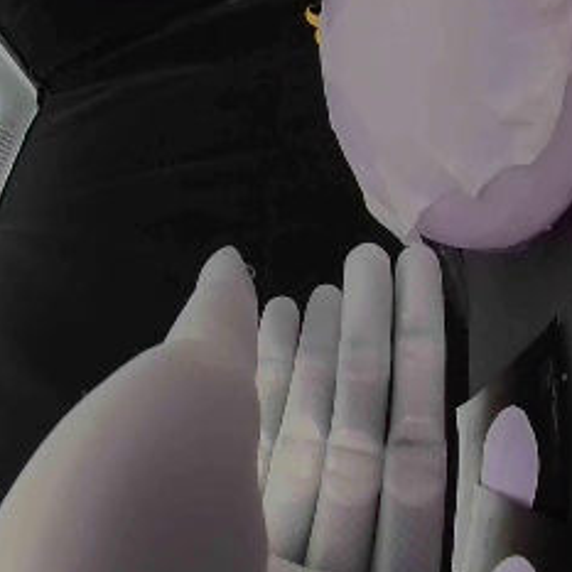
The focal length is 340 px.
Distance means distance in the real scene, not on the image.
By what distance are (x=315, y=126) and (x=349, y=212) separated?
0.244 metres

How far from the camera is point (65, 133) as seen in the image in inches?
44.85

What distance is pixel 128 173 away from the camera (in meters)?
0.941

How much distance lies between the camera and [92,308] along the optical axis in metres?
0.748

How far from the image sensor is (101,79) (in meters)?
1.229

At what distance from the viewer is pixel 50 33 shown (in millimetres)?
1074

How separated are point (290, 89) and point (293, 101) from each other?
0.158 ft

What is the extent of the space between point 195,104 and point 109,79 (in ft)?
1.756

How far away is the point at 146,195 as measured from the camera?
2.904 ft

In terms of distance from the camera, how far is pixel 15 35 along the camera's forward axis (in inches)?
40.02

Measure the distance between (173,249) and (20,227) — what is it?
0.701 meters

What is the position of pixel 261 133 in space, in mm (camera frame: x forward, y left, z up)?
(899, 53, 332)

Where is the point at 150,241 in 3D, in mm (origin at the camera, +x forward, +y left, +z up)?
(811, 339, 100)

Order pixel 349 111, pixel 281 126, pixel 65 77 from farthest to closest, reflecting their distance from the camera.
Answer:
1. pixel 65 77
2. pixel 281 126
3. pixel 349 111

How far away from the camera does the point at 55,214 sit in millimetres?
939

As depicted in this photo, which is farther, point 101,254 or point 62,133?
point 62,133

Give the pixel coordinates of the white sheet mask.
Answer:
(450,25)
